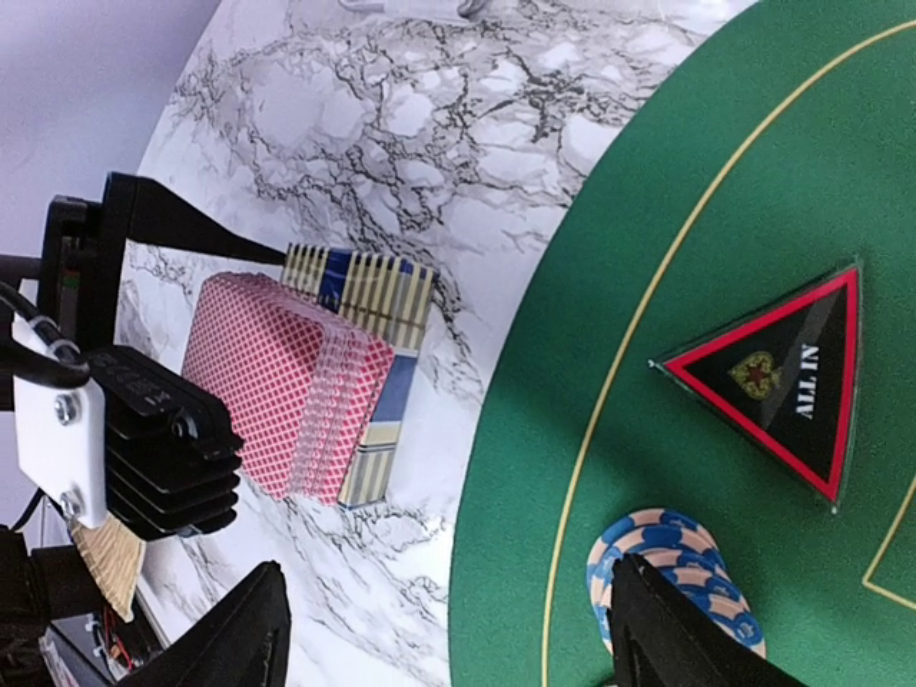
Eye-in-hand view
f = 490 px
Operator: A puck slides from the green felt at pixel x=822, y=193 horizontally toward the right border of the image. Will it go over the image's central vertical line?
Robot: no
Operator: If you swept your gaze across the photo from one side edge to the other, which edge, right or left, should you start from to reach the green felt as early as possible?
Robot: right
